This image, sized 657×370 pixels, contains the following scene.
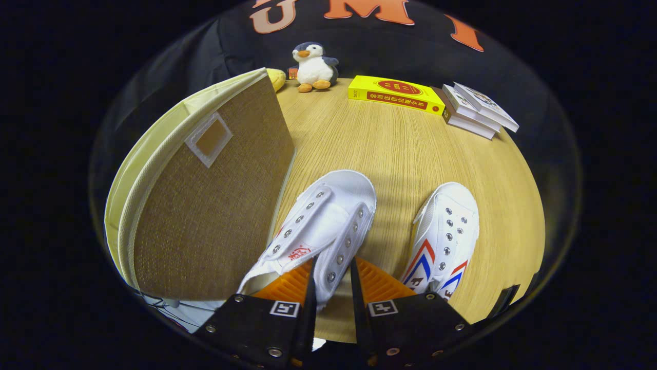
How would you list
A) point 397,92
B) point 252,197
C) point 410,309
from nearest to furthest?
point 410,309 < point 252,197 < point 397,92

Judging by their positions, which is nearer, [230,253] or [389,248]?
[230,253]

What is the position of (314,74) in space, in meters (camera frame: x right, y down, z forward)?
(-0.056, -0.398, 0.381)

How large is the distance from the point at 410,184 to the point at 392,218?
6.7 cm

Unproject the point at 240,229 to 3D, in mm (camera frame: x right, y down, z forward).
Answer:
(-88, 40, 138)

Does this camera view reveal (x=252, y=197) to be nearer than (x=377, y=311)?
No

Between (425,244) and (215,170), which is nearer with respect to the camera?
(215,170)

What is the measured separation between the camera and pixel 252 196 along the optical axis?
159mm

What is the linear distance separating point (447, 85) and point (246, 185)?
2.468 feet

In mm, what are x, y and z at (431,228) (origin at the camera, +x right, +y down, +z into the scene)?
(93, 40, 139)

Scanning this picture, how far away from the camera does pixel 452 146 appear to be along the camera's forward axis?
0.266 metres

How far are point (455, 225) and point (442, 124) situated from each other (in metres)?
0.316

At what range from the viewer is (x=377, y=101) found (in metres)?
0.367

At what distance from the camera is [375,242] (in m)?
0.183

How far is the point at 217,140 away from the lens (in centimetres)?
9.7

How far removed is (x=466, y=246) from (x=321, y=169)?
223 mm

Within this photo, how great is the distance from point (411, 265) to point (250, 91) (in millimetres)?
239

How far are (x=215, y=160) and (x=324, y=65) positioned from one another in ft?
1.607

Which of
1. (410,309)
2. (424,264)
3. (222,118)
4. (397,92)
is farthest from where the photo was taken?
(397,92)

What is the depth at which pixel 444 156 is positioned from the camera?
0.823ft

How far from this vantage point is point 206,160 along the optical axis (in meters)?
0.090

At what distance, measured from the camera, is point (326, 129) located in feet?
1.013

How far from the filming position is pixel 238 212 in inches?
5.36
